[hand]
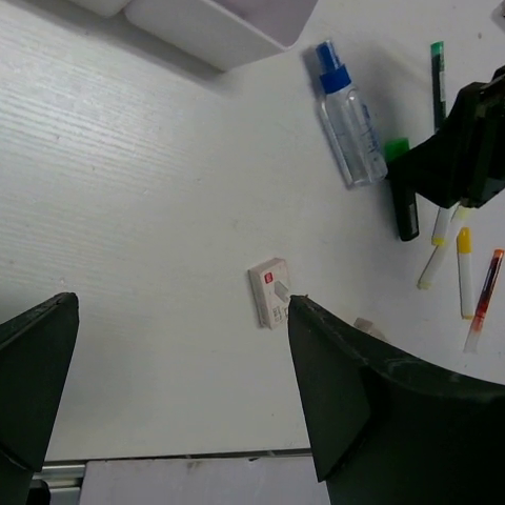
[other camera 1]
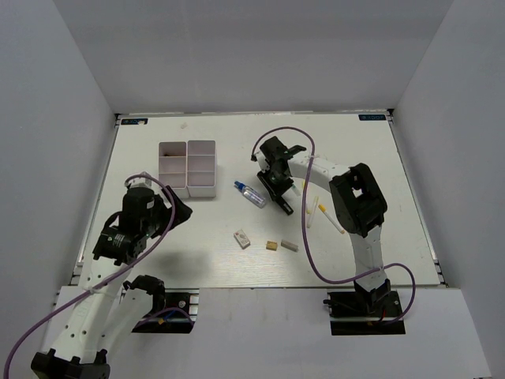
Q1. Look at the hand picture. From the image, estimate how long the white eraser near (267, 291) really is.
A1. Approx. 60 mm

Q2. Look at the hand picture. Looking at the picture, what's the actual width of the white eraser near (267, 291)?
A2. Approx. 30 mm

